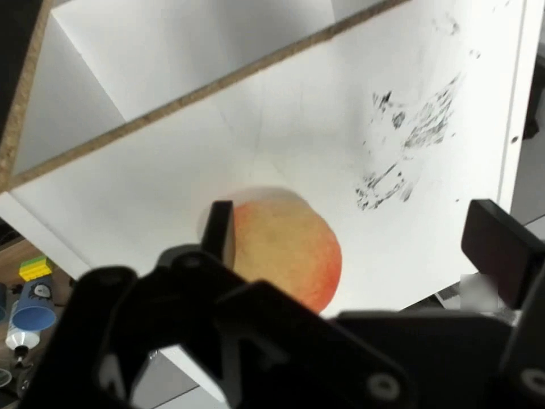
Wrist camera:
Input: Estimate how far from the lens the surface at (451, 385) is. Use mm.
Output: 75 mm
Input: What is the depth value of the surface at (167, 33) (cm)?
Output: 45.5 cm
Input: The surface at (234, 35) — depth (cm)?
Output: 47.8 cm
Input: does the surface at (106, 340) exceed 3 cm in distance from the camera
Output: yes
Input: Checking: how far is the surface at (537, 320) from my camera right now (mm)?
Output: 83 mm
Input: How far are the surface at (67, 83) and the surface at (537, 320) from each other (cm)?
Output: 38.1 cm
